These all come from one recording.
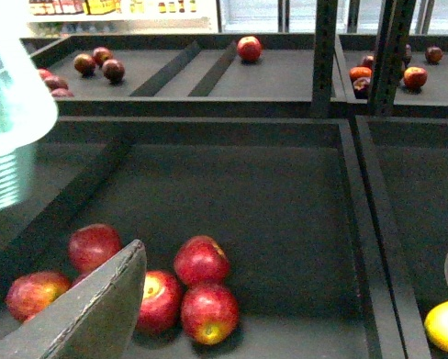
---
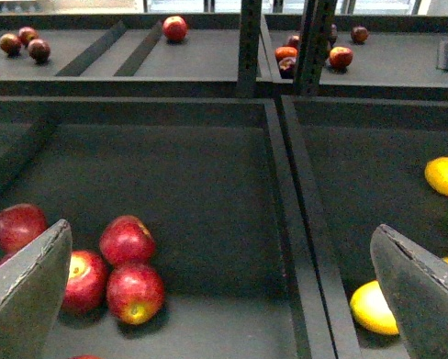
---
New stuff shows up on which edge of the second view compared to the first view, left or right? Right
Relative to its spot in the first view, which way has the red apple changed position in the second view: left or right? Left
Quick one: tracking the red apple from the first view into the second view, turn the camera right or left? Left
